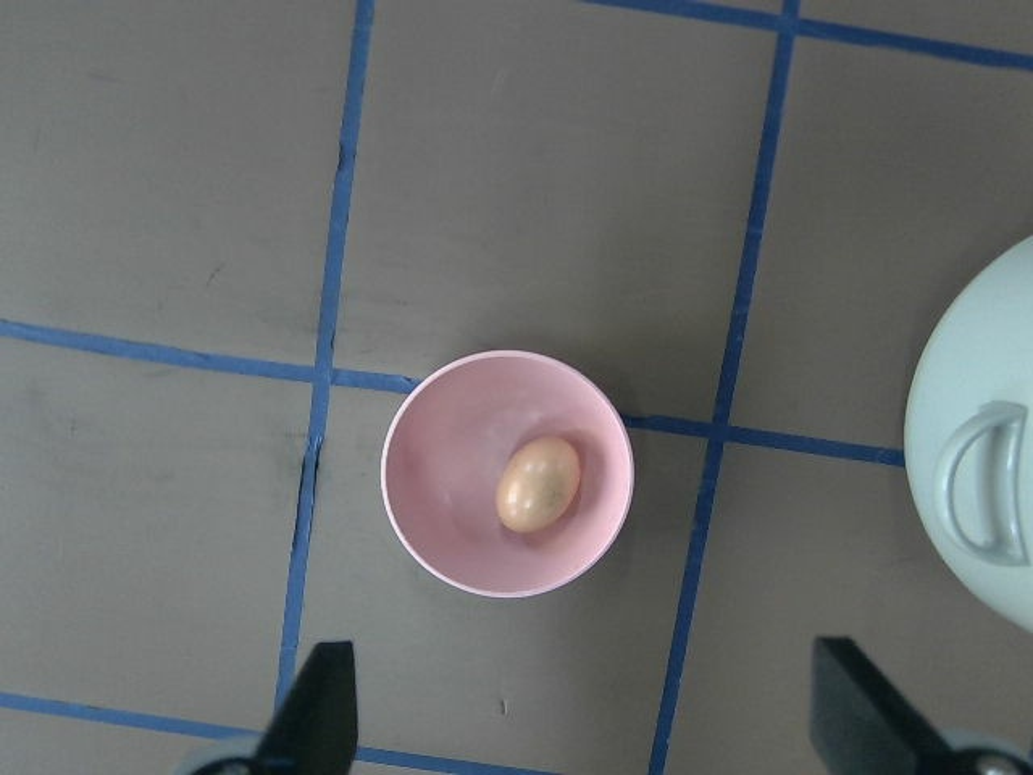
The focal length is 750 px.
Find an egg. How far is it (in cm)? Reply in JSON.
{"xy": [539, 483], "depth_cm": 41.4}
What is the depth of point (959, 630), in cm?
46.3
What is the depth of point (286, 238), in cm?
43.8
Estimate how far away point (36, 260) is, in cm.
44.0
